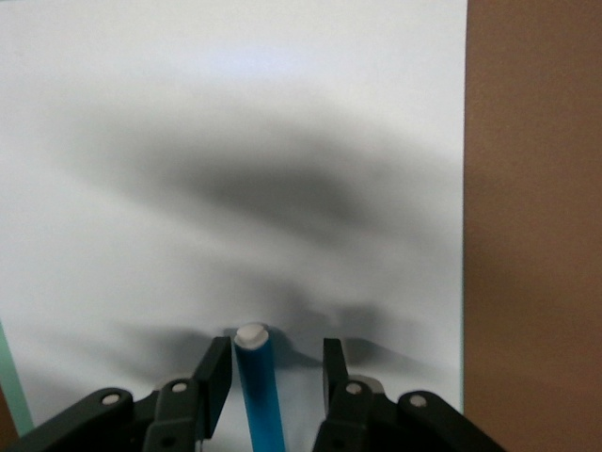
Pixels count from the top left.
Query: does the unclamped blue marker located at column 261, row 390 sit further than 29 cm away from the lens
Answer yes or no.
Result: no
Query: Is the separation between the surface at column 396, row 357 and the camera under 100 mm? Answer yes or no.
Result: no
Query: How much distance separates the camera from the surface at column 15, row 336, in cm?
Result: about 17 cm
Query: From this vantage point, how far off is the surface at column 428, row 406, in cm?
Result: about 10 cm
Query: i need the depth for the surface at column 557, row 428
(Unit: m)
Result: about 0.18 m
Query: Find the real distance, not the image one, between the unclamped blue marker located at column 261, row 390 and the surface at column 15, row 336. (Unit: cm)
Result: about 12 cm
